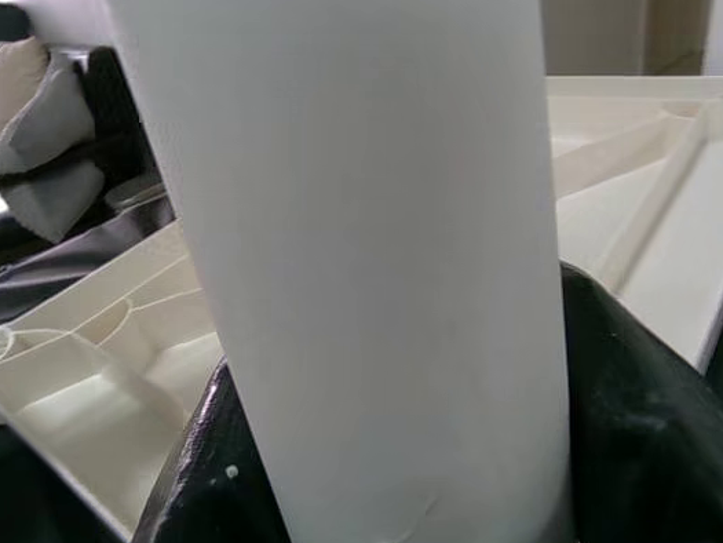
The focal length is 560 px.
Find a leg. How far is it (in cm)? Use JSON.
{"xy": [360, 250], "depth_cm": 5.2}
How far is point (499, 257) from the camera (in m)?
0.054
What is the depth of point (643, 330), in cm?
6.6
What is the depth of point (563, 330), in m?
0.061
